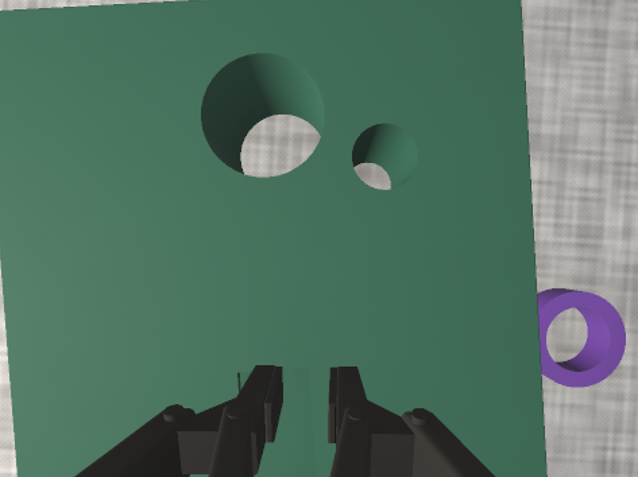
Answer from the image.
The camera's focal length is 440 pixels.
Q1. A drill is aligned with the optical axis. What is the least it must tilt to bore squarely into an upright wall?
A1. 88°

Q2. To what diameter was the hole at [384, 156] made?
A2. 24 mm

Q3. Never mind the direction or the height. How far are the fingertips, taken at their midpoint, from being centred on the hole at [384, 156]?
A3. 80 mm

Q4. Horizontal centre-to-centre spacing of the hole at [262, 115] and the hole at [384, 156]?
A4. 47 mm

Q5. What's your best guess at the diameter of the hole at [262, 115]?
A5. 45 mm

